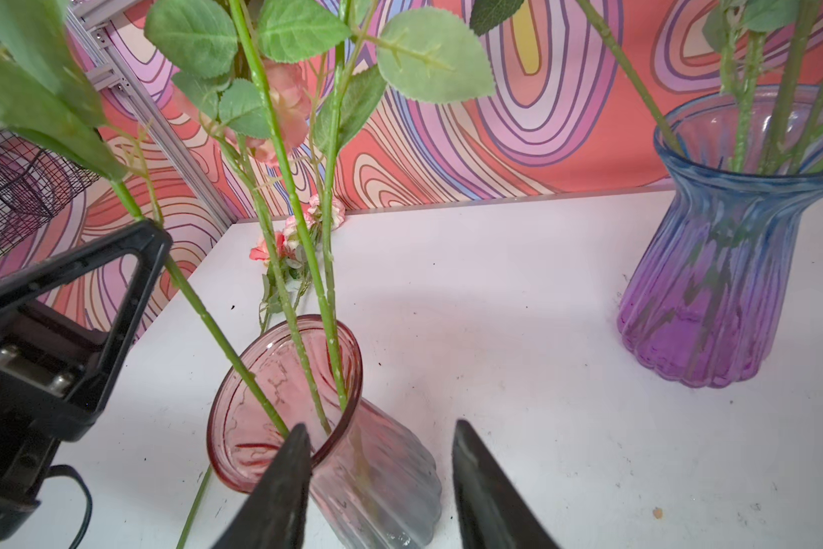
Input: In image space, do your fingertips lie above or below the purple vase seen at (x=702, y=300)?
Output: below
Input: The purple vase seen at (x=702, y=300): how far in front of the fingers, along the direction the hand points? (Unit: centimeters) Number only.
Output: 15.0
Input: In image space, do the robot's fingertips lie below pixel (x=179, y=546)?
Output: no
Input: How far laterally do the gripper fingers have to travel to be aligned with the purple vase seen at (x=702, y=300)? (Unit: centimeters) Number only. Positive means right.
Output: 25.6
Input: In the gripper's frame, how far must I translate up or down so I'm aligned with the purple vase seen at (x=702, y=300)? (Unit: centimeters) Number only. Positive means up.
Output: -6.3
